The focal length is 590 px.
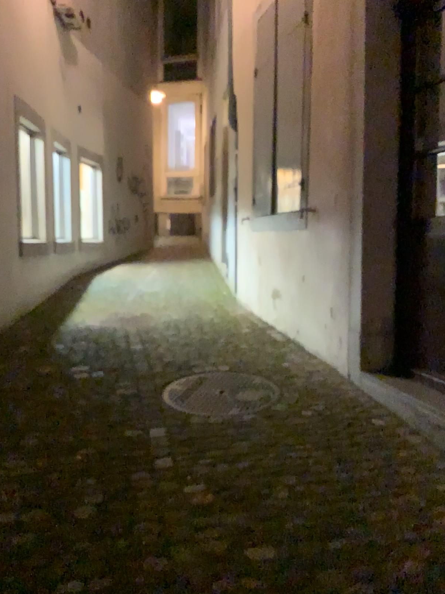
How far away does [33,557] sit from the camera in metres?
2.01

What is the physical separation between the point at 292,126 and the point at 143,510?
345 centimetres

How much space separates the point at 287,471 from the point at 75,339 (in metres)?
2.58

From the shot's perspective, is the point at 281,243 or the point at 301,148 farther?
the point at 281,243

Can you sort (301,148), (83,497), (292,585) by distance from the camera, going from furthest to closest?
(301,148)
(83,497)
(292,585)

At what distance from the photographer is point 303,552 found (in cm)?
203

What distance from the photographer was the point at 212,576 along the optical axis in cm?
191

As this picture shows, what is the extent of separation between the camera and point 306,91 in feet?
14.0

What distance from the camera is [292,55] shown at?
4846 millimetres

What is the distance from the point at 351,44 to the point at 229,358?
2.17 m

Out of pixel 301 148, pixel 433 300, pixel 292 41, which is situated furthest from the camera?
pixel 292 41

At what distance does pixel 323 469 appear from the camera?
2.61m

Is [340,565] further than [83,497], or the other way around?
[83,497]

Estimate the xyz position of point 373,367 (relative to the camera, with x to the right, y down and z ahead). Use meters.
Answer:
(0.93, 0.43, 3.68)

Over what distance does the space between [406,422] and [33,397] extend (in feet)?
6.87

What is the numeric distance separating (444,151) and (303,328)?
1.72 meters

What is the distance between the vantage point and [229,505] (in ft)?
7.65

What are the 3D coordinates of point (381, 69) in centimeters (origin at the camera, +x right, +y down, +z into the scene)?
(92, -132, 344)

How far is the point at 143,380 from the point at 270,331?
150 cm

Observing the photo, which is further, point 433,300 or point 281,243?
point 281,243

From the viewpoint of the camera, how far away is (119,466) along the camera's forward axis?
2.64 meters

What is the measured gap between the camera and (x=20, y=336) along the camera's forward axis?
4712mm

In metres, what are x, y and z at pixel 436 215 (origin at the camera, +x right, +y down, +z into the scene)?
(1.15, -0.44, 3.21)
